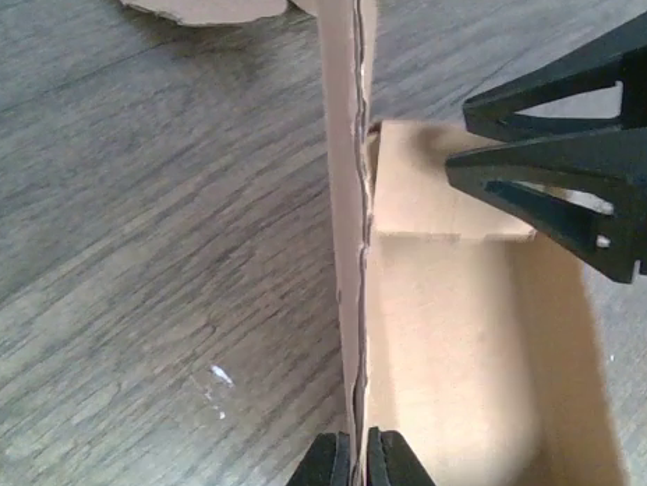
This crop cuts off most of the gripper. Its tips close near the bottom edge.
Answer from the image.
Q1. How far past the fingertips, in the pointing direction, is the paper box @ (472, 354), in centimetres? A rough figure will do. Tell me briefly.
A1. 16 centimetres.

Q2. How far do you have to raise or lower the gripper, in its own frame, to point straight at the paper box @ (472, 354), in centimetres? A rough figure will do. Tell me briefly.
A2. You'd move 9 centimetres down.

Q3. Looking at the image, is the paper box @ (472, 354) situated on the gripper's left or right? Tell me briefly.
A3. Right, judging by the image.

